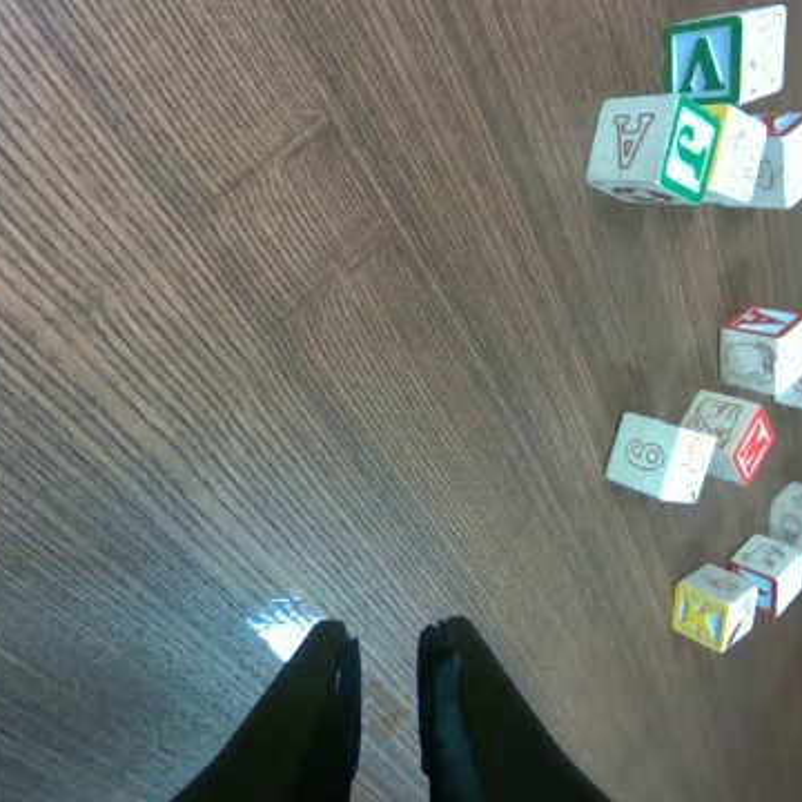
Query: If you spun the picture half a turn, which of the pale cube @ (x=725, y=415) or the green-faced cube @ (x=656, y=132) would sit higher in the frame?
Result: the pale cube
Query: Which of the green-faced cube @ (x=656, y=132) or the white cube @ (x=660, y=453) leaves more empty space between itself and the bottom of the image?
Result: the green-faced cube
